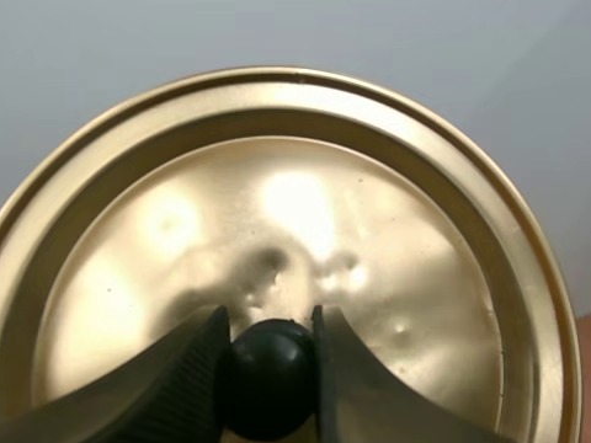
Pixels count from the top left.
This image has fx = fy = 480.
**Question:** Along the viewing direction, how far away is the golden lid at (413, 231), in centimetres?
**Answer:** Approximately 15.2 cm

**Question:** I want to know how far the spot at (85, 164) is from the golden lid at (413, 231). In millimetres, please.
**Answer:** Approximately 103 mm

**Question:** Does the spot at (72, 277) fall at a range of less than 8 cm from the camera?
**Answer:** No

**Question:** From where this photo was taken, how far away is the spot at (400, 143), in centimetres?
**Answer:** Approximately 15.1 cm

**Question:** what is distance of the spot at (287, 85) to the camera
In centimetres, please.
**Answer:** Approximately 15.3 cm

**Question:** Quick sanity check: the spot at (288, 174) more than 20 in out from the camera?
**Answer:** No

